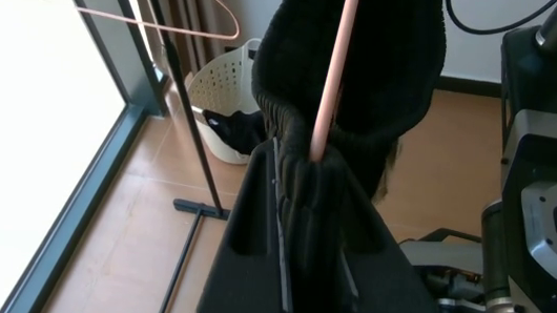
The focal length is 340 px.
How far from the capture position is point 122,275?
4.069 ft

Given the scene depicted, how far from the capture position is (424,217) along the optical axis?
1.367 metres

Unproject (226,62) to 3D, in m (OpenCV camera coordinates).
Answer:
(-0.220, -0.396, 1.443)

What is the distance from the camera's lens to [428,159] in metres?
1.532

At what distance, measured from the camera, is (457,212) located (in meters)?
1.382

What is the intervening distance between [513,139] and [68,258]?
144.6cm

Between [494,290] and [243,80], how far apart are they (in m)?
1.223

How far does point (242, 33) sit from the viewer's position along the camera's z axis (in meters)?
1.680

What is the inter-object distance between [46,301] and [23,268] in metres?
0.153

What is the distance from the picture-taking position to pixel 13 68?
3.442 ft

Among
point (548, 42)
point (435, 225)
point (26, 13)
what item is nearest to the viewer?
point (548, 42)

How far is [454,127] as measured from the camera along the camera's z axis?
5.377 feet

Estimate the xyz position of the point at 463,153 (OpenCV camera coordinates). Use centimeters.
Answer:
(83.8, -1.1, 155.1)

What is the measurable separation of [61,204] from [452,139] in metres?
1.731

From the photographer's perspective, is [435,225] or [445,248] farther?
[435,225]

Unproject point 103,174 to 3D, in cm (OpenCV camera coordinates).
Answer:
(-75.6, 8.0, 144.5)

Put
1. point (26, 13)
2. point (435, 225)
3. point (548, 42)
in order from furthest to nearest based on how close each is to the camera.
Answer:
point (435, 225)
point (26, 13)
point (548, 42)

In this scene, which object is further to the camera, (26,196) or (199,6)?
(199,6)

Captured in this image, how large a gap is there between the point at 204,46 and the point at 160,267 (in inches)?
41.65

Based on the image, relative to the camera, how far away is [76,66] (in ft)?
4.346

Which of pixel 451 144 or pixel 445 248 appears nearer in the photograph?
pixel 445 248

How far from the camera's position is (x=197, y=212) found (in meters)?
1.390

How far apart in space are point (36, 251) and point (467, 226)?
65.59 inches
